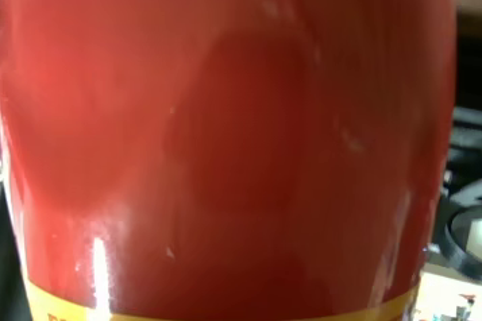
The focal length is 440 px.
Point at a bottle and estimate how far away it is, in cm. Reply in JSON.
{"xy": [224, 186], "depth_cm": 5.8}
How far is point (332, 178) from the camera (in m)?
0.061
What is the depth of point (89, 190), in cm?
6.1
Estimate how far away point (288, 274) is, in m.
0.060
